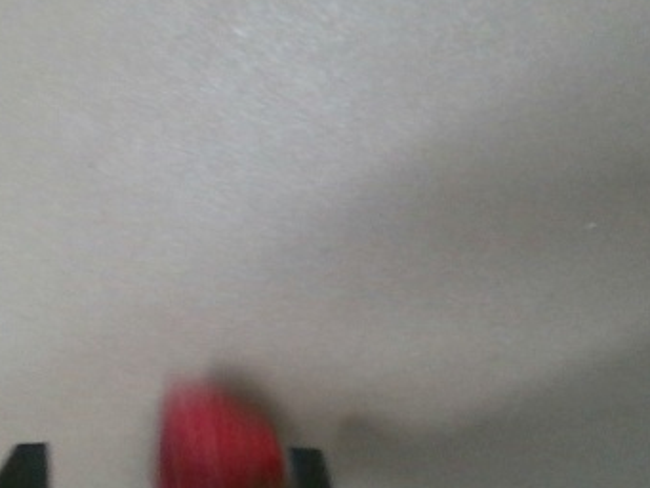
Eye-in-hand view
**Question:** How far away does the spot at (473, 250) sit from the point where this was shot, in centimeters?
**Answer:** Maybe 17.5cm.

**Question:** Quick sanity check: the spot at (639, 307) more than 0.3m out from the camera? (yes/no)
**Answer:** No

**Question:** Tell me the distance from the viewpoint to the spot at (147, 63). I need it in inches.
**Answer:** Somewhere near 7.2in.

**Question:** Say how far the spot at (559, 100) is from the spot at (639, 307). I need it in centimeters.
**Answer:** approx 4.8cm

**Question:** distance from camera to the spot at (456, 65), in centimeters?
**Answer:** It's about 16.9cm away.

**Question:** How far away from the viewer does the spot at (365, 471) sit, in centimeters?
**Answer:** It's 19.0cm away.

